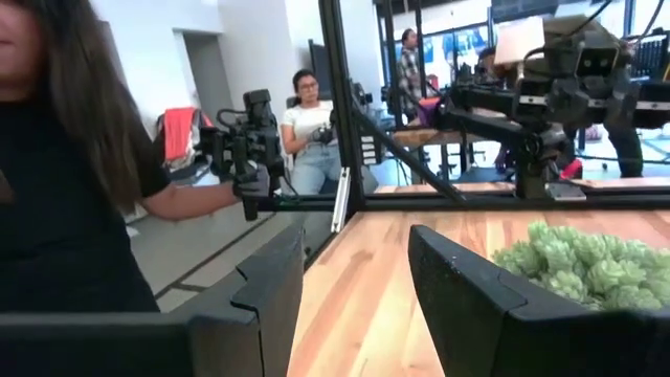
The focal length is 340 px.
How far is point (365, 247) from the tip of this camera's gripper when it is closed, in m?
0.518

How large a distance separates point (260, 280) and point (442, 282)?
0.141 feet

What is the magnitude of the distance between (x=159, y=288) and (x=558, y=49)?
2641 millimetres

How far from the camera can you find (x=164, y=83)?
13.158 feet

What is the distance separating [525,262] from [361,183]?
1.702ft

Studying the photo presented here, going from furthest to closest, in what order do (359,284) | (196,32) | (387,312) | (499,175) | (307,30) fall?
1. (307,30)
2. (196,32)
3. (499,175)
4. (359,284)
5. (387,312)

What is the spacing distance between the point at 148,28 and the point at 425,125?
11.739ft

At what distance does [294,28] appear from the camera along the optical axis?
4601 mm

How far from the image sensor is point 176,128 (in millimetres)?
3632

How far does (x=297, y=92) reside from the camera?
7.936 feet

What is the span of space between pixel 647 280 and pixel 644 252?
0.024 metres

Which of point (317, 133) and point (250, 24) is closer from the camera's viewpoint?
point (317, 133)

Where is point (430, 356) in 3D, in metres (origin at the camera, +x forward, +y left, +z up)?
(0.353, -0.102, -0.176)

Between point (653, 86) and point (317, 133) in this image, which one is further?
point (317, 133)

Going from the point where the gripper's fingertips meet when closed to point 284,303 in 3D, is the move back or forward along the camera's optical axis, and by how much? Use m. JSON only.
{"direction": "back", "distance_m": 0.031}

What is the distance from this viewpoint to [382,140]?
0.726m

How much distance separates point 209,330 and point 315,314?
1.429 feet

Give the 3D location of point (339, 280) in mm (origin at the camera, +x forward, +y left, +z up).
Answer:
(524, -10, -143)

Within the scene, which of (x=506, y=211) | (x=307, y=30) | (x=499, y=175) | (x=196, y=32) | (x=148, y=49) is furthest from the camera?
(x=307, y=30)

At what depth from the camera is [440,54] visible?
4.359 m

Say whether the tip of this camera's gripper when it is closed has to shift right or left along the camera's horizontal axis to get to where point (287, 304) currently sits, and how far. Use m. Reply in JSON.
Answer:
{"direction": "left", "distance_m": 0.022}

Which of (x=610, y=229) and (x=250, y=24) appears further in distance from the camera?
(x=250, y=24)

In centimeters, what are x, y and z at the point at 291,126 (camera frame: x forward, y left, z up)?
(238.3, 28.9, 42.3)

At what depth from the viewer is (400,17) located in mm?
3580

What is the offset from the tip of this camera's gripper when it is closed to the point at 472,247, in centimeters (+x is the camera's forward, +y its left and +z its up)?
(44.4, -21.6, -8.0)

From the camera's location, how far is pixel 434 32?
14.122 ft

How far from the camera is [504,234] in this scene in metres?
0.584
